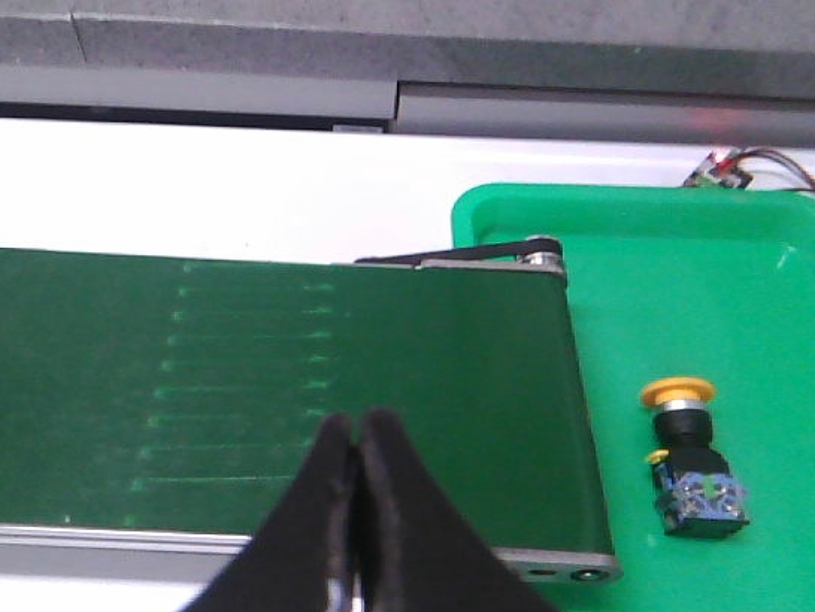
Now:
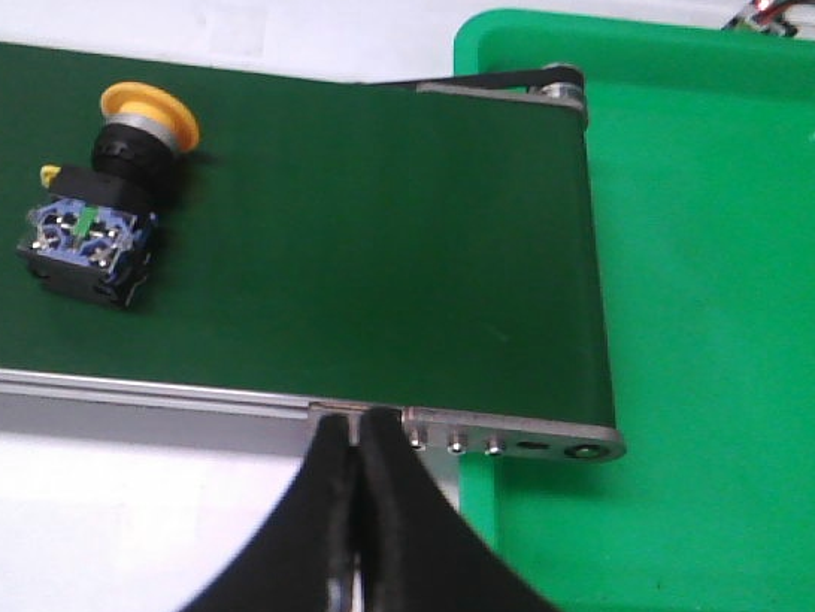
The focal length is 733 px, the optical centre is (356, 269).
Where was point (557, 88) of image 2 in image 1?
[539, 256]
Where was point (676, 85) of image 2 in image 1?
[648, 235]
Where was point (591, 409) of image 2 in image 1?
[591, 539]
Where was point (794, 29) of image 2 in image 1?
[748, 177]
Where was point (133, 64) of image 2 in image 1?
[190, 263]
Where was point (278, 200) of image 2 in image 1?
[313, 369]
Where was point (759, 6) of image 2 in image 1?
[715, 160]
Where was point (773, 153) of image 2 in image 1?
[742, 288]
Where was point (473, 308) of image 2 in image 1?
[482, 453]
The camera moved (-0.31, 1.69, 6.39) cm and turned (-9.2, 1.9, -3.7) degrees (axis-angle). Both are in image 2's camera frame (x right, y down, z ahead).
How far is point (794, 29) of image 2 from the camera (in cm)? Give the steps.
In image 1: (748, 177)
Lens distortion: small
Without the rotation = (748, 177) rotated by (9.2, -1.9, 3.7) degrees = (738, 82)
Shift in x = 738 - 794 = -56 px
Pixels from centre = 738 - 356 = 382 px
Depth = (focal length * move right - pixels from centre * move ahead) / shift = (733 * (-0.31) - 382 * 6.39) / (-56) = (-227.23 - 2440.98) / (-56) = -2668.21 / (-56) = 47.6 cm
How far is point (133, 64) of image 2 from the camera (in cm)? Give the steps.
In image 1: (190, 263)
Lens distortion: small
Without the rotation = (190, 263) rotated by (9.2, -1.9, 3.7) degrees = (166, 132)
Shift in y = 132 - 64 = 68 px
Pixels from centre = 132 - 269 = -137 px
Depth = (focal length * move down - pixels from centre * move ahead) / shift = (733 * 1.69 - (-137) * 6.39) / 68 = (1238.77 - (-875.43)) / 68 = 2114.2 / 68 = 31.1 cm
